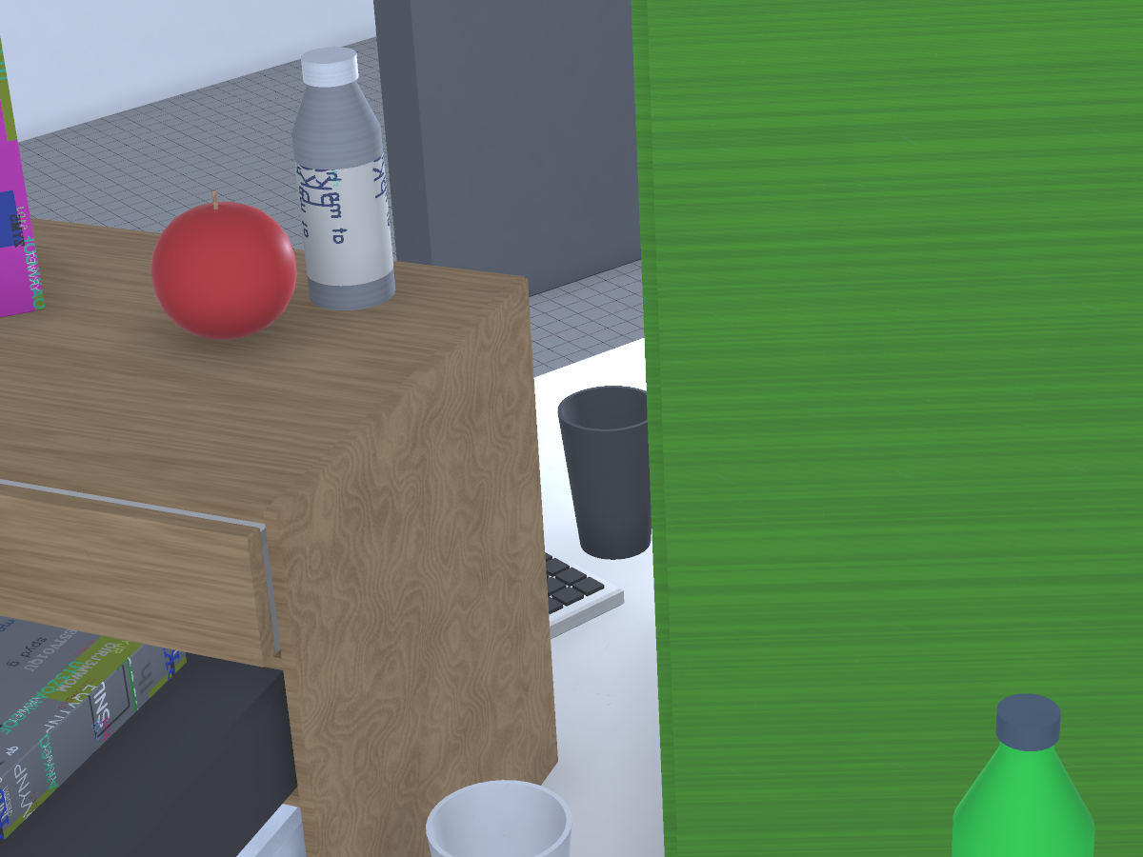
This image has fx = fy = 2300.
Does the bottle at <341, 187> lie farther from the camera than the cup at <609, 468>? Return a boolean. false
what depth is the point at <1134, 777> at
Give it in feet. 4.1 ft
I'd like the distance from the camera to the point at <864, 793>. Give it in feet. 4.1 ft
Please report the distance between the lens and the point at <306, 656>. Give it in feet. 3.7 ft
The point at <306, 656> to the bottle at <341, 187>, how far (feet)? 0.9 ft
